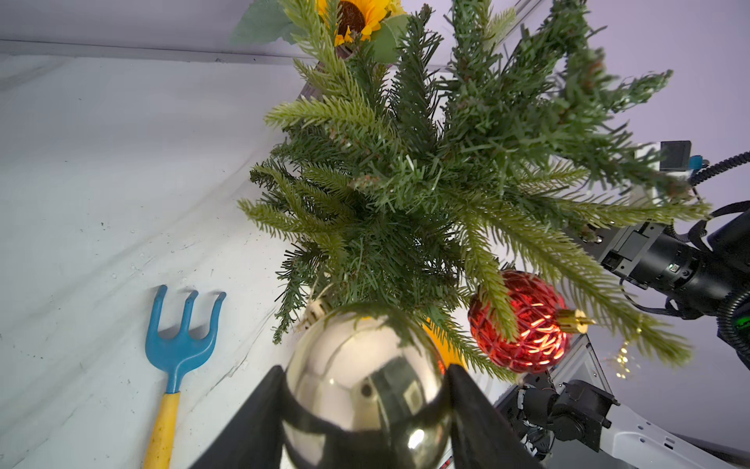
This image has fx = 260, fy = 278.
Relative move from jaws to the shiny silver-gold ball near 358,349? [centimetres]
Left by 0 cm, up by 3 cm, back by 1 cm
